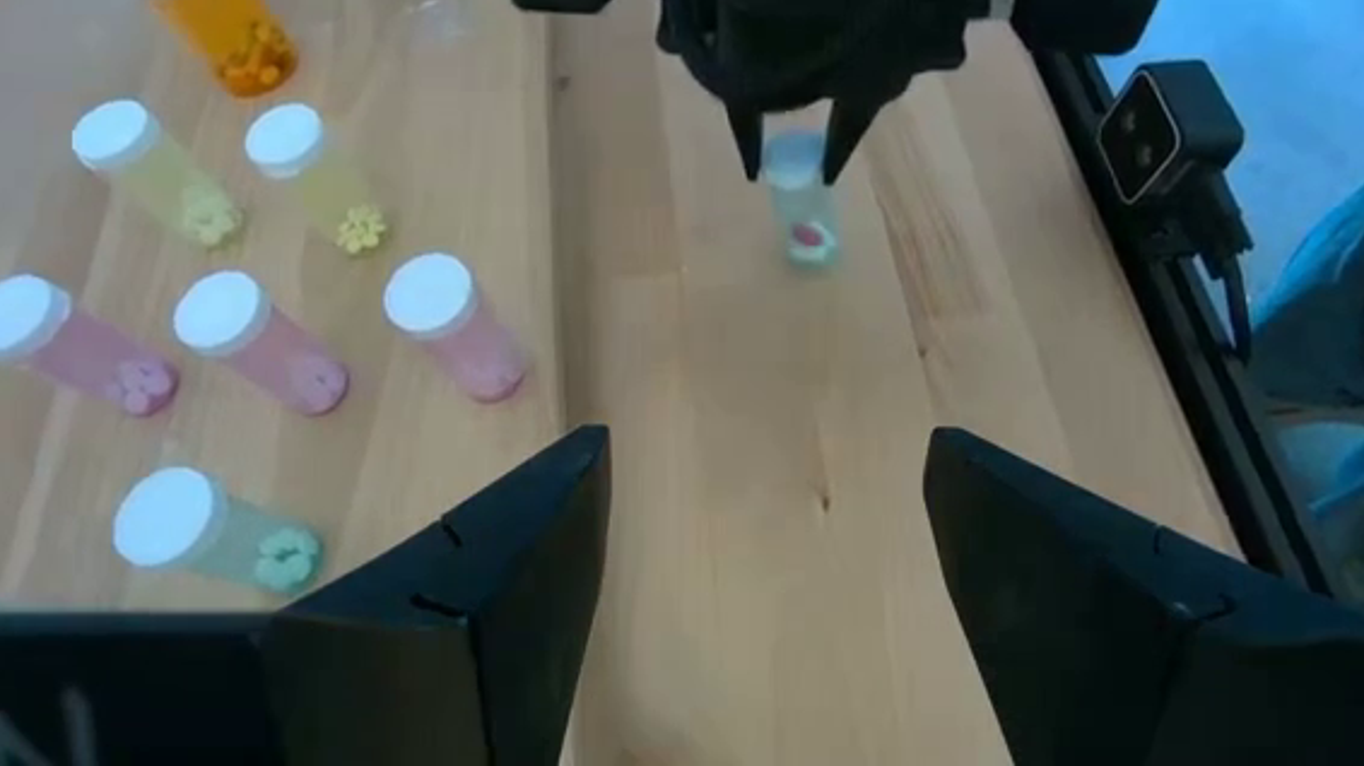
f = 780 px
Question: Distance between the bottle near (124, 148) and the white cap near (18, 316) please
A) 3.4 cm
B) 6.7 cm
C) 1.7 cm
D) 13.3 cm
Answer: B)

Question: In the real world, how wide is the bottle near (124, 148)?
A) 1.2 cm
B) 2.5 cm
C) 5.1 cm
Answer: B)

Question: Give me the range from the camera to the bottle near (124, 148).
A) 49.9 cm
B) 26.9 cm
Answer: B)

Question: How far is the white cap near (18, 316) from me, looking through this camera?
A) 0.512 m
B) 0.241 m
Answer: B)

